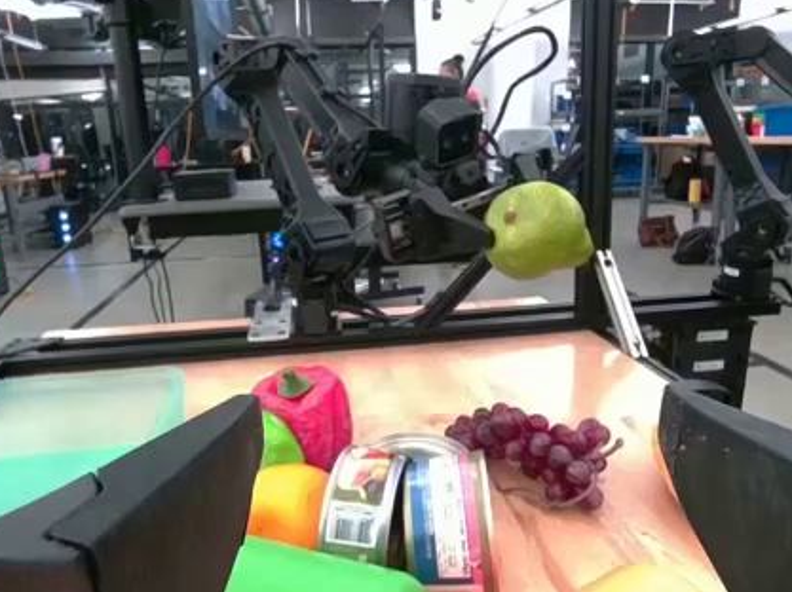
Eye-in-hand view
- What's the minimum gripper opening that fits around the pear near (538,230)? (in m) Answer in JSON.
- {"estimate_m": 0.068}
